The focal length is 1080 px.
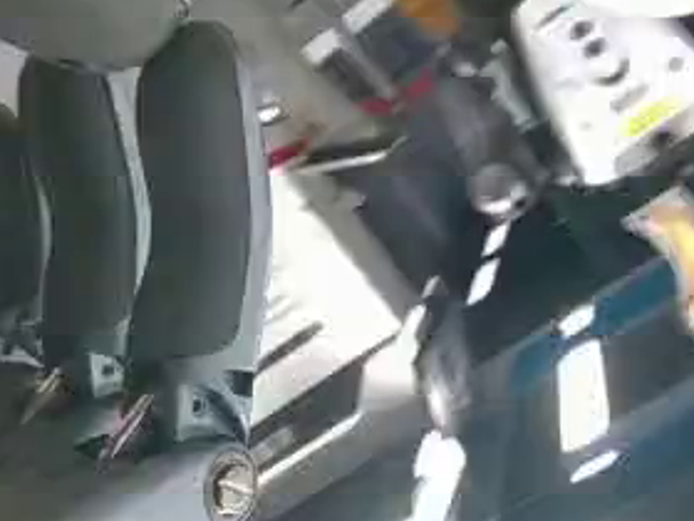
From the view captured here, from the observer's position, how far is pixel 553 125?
206.0 centimetres

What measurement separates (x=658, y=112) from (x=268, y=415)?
472.4cm

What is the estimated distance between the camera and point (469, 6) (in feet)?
6.77

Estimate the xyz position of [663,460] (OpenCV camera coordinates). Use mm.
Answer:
(1184, 767, 4331)

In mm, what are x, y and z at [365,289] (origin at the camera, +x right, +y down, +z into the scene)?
(85, 172, 6481)

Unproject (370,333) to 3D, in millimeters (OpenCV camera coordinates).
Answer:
(115, 440, 6516)

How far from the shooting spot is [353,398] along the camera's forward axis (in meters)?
6.55

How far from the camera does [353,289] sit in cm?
646.7

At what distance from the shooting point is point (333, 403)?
6526 mm

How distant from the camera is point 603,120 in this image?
2.01 m

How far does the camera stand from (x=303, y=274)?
252.10 inches

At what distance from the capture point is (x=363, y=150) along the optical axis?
334.5cm

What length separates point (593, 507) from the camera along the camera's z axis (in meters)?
4.37
